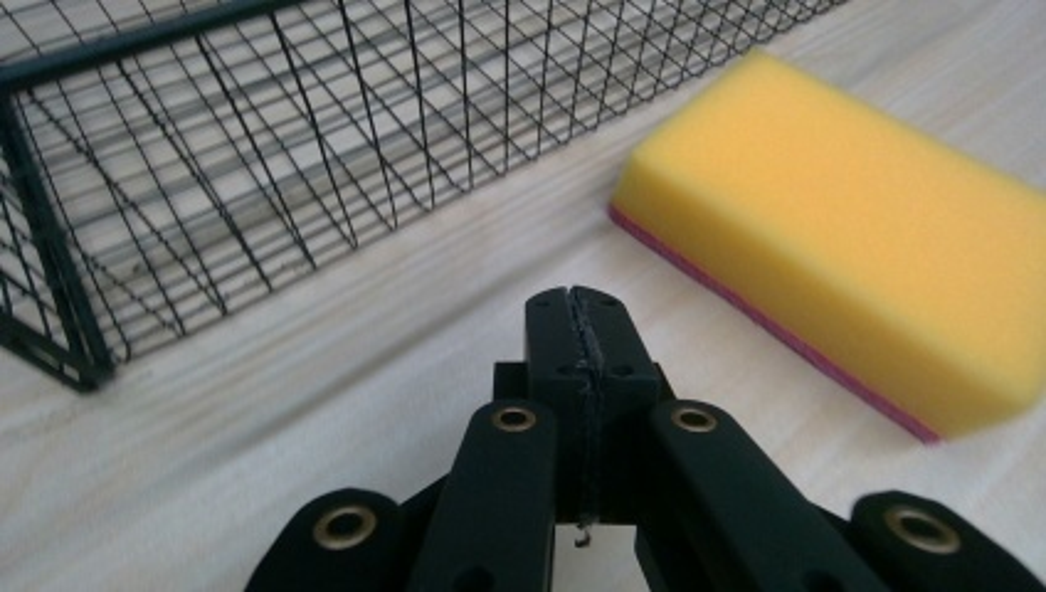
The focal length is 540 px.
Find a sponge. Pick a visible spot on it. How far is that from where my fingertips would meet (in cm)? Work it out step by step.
Where the fingertips would meet: at (568, 331), depth ≈ 11.4 cm
Sponge: at (852, 247), depth ≈ 13.6 cm
Forward = object depth - fingertip depth = 13.6 - 11.4 = 2.2 cm
Right of the fingertips ≈ 7.4 cm
Down from the fingertips ≈ -2.0 cm
Total distance = √(forward² + right² + down²) = √(2.2² + 7.4² + (-2.0)²) = 8.0 cm
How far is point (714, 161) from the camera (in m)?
0.149
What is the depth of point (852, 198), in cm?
14.4
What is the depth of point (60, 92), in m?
0.187
